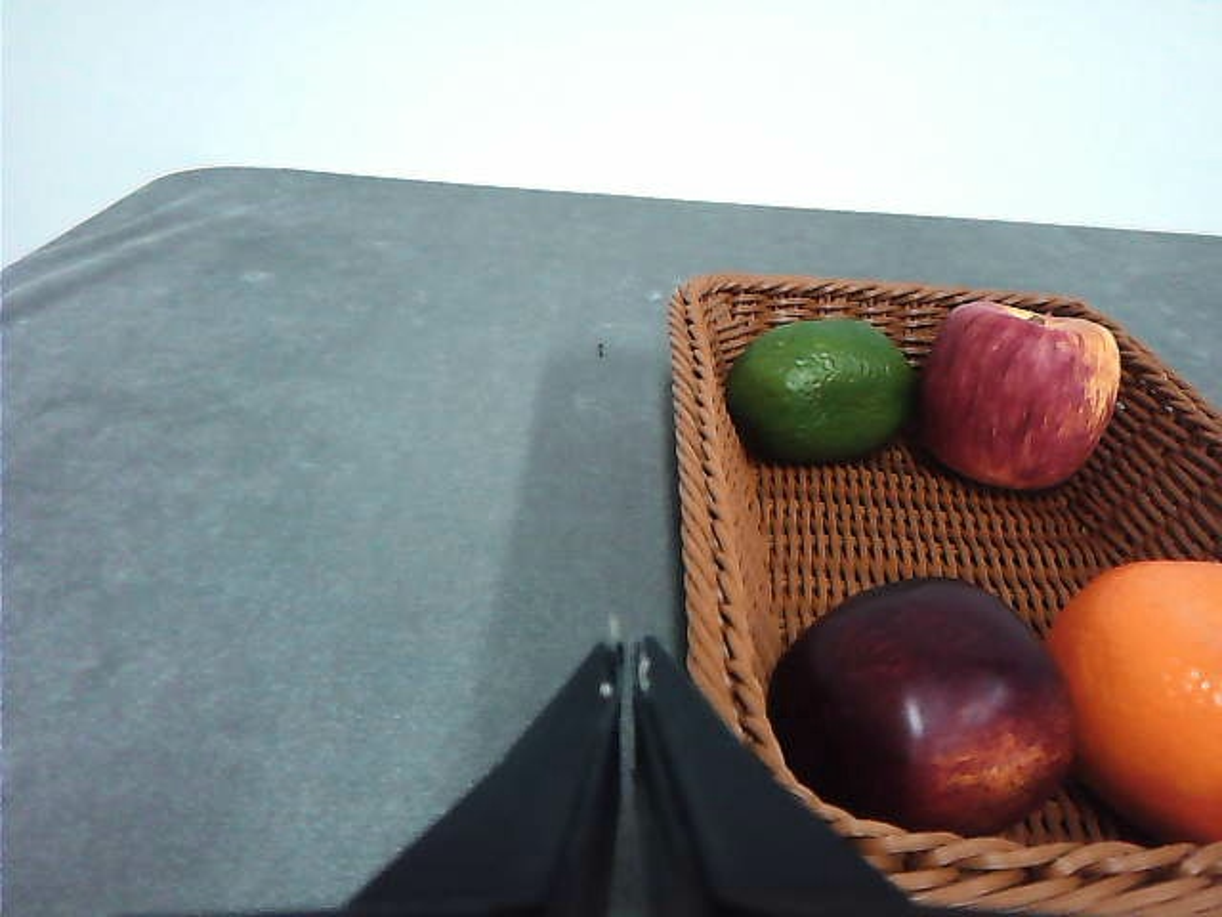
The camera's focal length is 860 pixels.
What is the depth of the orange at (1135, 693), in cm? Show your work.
True span ≈ 6.6 cm
Opposite edges: (1135, 564), (1135, 820)
Apparent span = 820 - 564 = 256 px
Depth = focal length · true span / apparent span = 860 · 6.6 / 256 = 22.2 cm
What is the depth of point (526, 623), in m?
0.291
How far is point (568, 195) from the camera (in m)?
0.707
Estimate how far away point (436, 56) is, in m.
0.666
